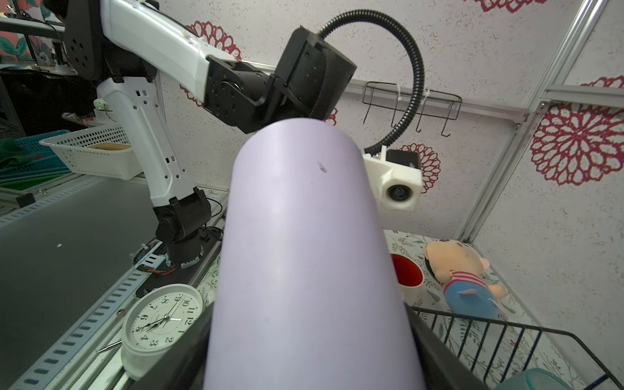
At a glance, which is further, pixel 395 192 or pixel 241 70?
pixel 241 70

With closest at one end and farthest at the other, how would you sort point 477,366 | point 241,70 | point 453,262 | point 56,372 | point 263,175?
point 477,366, point 263,175, point 241,70, point 56,372, point 453,262

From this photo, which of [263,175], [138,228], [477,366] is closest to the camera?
[477,366]

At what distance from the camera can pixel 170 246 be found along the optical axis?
1.389 feet

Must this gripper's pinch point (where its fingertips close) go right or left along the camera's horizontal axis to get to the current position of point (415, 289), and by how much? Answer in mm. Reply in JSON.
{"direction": "right", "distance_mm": 191}

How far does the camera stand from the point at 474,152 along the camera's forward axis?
634 mm

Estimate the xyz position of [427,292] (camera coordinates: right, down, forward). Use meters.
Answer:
(0.264, 0.217, 0.489)

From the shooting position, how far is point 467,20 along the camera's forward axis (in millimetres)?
512

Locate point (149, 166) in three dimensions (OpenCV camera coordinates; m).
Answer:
(-0.265, -0.036, 0.359)

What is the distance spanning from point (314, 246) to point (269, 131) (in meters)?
0.059

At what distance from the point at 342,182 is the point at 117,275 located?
0.529m

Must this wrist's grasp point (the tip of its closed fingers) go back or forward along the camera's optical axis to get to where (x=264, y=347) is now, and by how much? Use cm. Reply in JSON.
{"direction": "back", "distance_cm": 3.6}

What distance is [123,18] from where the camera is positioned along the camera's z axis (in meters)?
0.264

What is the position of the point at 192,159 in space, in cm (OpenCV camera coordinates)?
(-38.5, -9.3, 71.9)

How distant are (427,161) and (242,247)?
0.698 metres

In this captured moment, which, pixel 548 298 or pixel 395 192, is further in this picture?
pixel 548 298

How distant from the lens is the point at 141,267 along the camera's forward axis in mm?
438

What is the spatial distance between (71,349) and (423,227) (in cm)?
85.9

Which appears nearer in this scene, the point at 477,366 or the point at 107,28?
the point at 477,366

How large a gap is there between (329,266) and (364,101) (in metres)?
0.585

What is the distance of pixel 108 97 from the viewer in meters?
0.318

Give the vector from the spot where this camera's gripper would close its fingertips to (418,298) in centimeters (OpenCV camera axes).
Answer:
(23.6, 17.1, 37.8)

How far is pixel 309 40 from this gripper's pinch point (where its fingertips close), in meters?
0.212

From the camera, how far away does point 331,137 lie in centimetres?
10.4

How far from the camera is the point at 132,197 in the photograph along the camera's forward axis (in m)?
0.635

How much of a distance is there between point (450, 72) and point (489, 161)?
276 mm

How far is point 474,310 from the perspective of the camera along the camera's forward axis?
0.410 meters
